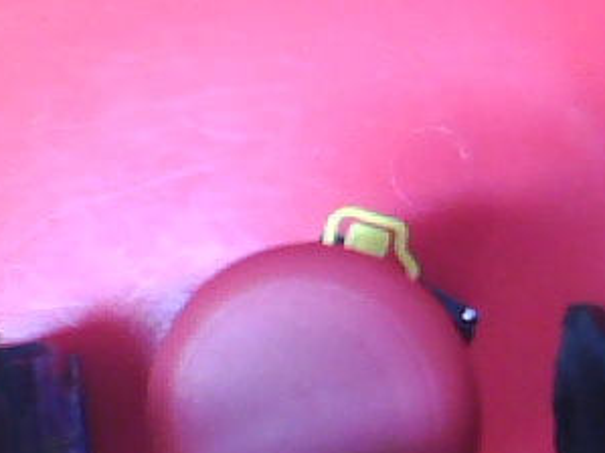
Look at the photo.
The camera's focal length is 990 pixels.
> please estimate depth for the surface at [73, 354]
192 mm
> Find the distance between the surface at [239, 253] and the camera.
193 mm
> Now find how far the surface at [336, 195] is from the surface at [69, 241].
53 mm
